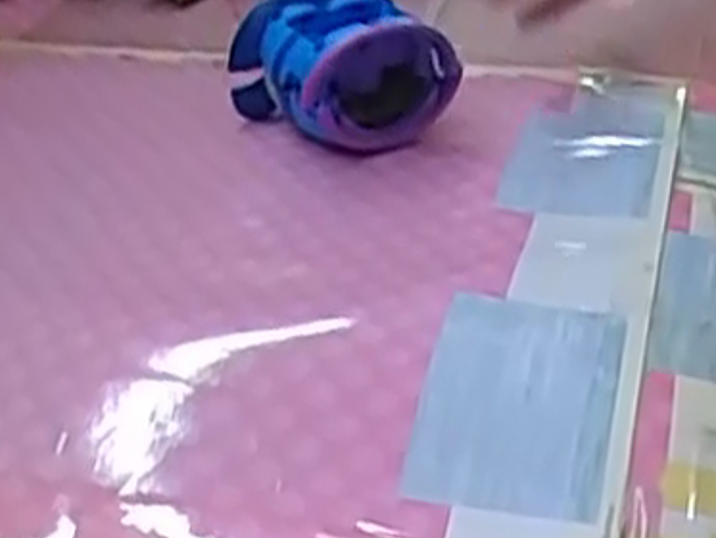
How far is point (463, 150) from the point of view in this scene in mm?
674

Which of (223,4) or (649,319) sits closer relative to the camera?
(649,319)

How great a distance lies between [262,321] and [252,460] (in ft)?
0.226

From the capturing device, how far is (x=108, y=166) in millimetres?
678

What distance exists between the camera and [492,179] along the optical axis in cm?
63.7

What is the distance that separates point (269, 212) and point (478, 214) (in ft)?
0.312

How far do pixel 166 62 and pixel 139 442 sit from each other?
0.337 meters

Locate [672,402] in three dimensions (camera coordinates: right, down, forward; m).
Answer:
(0.113, 0.048, 0.497)

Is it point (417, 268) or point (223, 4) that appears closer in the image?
point (417, 268)

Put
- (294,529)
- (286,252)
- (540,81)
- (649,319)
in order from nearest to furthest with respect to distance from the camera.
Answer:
(294,529) < (649,319) < (286,252) < (540,81)

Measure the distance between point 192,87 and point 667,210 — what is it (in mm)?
272

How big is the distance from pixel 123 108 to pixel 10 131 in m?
0.062

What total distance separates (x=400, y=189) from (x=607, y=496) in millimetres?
218

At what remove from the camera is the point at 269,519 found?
479mm

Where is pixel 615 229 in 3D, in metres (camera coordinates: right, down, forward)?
(0.112, -0.017, 0.605)

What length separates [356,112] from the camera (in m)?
0.675

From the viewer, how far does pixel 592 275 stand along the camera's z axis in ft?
1.861

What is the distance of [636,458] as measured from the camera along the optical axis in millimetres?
485

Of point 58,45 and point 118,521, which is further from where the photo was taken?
point 58,45

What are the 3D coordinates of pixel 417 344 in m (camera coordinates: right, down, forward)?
(0.023, 0.029, 0.526)

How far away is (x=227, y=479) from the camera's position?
1.609 feet

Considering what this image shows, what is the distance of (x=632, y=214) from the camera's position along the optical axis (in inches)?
24.19

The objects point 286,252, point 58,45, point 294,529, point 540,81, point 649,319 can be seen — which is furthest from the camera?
point 58,45
